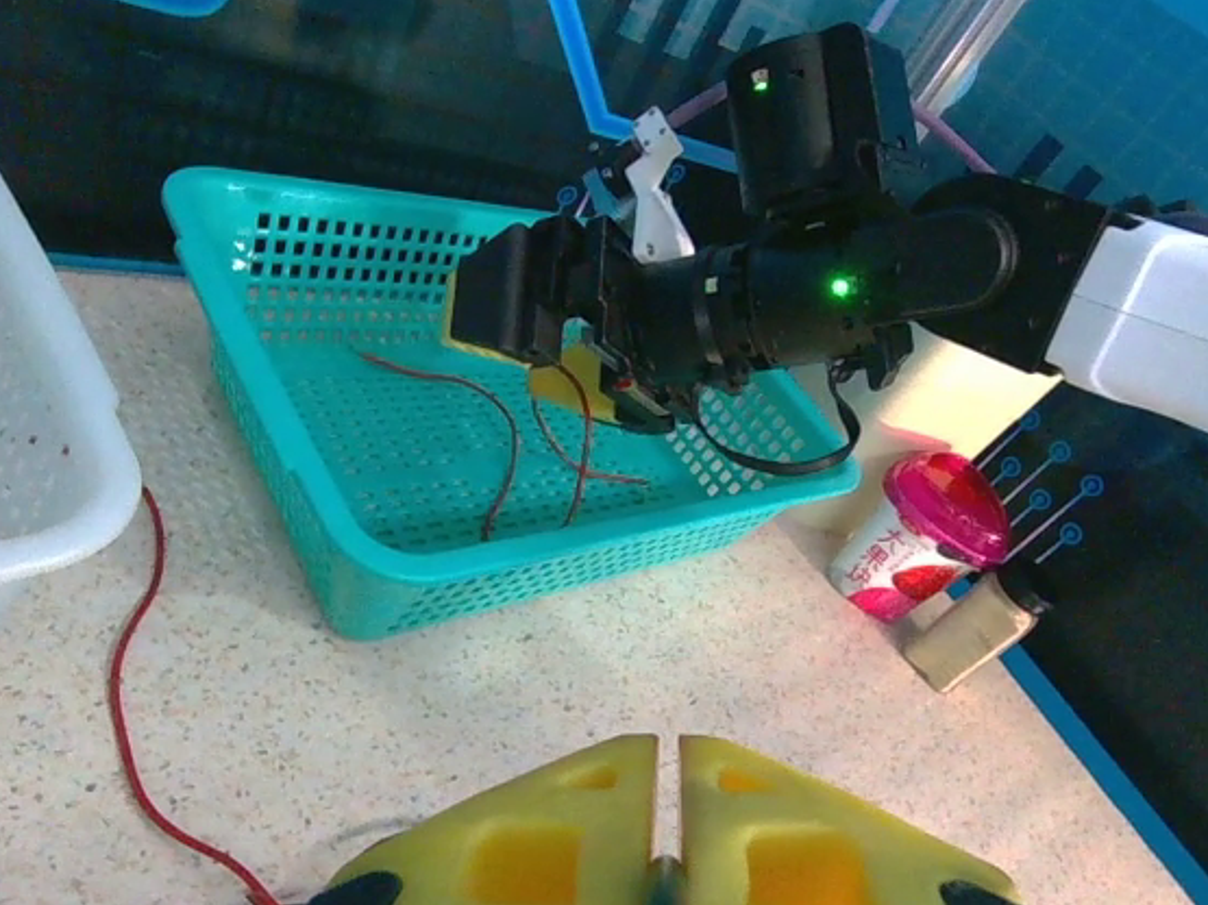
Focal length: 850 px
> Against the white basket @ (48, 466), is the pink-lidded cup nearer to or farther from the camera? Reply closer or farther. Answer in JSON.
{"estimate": "farther"}
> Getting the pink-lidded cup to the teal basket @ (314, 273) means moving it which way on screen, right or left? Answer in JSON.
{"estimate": "left"}
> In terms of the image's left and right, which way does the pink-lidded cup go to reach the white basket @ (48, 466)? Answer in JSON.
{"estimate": "left"}
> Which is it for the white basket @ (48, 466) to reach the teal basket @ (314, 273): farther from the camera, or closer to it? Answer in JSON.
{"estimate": "farther"}
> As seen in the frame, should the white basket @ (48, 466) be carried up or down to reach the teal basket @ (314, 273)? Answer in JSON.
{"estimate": "up"}
